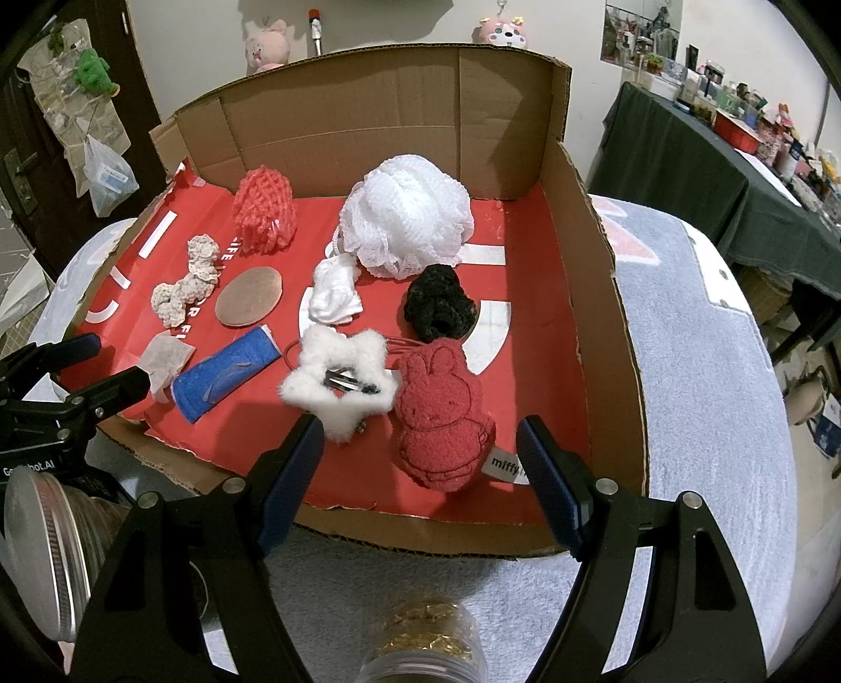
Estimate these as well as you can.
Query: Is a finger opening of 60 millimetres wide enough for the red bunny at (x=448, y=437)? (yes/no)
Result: yes
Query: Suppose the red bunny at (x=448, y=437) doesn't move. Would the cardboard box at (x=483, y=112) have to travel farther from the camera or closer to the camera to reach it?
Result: closer
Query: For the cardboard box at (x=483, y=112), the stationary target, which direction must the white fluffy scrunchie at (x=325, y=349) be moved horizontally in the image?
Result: right
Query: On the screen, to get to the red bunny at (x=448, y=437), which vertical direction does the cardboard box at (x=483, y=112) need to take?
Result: down
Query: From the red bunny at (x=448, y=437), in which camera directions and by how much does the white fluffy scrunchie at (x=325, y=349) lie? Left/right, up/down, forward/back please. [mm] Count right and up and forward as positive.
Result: -61, 34, 40
